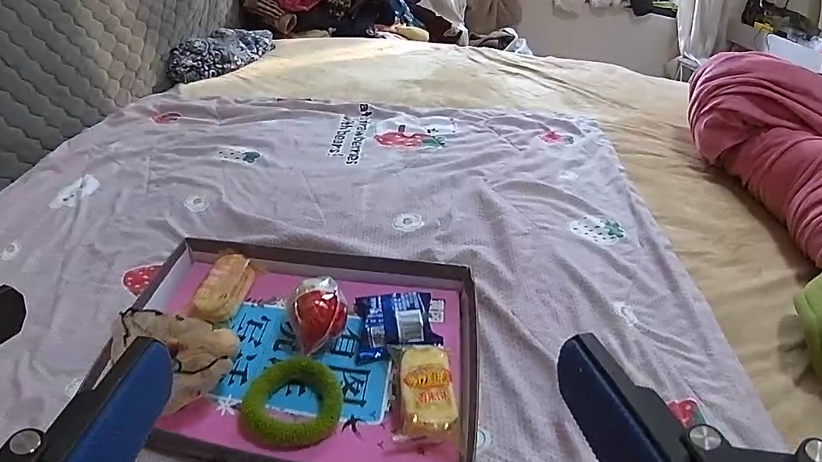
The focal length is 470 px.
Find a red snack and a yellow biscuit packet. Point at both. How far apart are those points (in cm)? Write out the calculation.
Red snack: at (315, 305), depth ≈ 37.7 cm
Yellow biscuit packet: at (425, 378), depth ≈ 33.7 cm
Offset in the image plane ≈ 9.9 cm
Depth offset = 37.7 - 33.7 = 4.0 cm
Straight-line distance = sqrt(offset in the image plane^2 + depth offset^2) = sqrt(9.9^2 + 4.0^2) = 10.7 cm
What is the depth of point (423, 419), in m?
0.304
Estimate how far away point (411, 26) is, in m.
2.036
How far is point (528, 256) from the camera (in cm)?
50.1
